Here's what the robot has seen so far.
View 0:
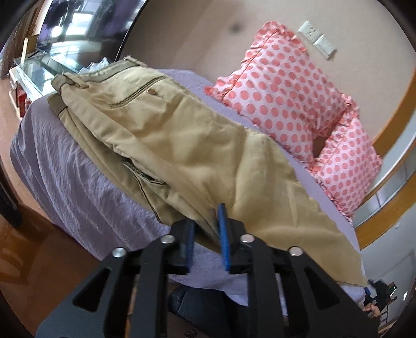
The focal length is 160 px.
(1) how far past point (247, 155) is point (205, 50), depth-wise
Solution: approx. 291 mm
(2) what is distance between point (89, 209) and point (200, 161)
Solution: approx. 130 mm
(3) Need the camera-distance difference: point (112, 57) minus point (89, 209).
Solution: approx. 322 mm
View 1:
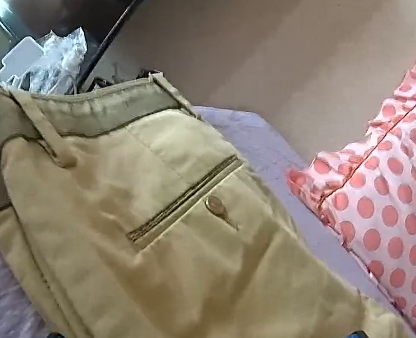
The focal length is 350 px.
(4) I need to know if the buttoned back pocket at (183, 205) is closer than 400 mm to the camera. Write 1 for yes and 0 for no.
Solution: 1
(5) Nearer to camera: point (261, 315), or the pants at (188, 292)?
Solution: the pants at (188, 292)
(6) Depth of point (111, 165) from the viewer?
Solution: approx. 174 mm
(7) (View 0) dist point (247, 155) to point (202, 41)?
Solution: approx. 584 mm
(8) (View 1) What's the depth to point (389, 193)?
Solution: approx. 440 mm
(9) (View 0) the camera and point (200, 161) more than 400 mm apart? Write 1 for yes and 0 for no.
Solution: 0
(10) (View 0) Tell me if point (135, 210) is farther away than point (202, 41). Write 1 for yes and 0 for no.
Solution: 0
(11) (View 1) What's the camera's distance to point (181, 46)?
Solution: approx. 729 mm
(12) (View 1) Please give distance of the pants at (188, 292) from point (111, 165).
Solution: approx. 77 mm
